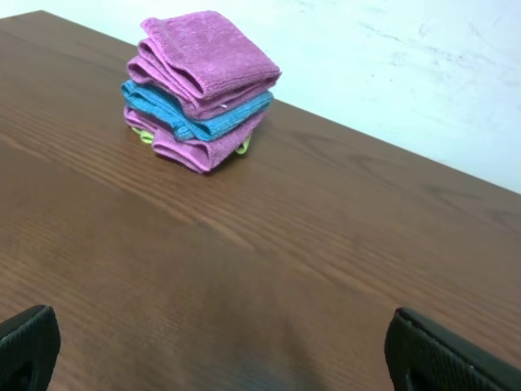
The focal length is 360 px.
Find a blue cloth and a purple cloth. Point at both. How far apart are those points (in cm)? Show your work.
Blue cloth: at (147, 98), depth ≈ 36.4 cm
Purple cloth: at (201, 61), depth ≈ 35.0 cm
Difference across the image ≈ 6.5 cm
Depth difference = 36.4 - 35.0 = 1.4 cm
Total distance = √(difference across the image² + depth difference²) = √(6.5² + 1.4²) = 6.6 cm
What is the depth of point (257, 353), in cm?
25.6
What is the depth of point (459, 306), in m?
0.34
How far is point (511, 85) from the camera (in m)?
0.52
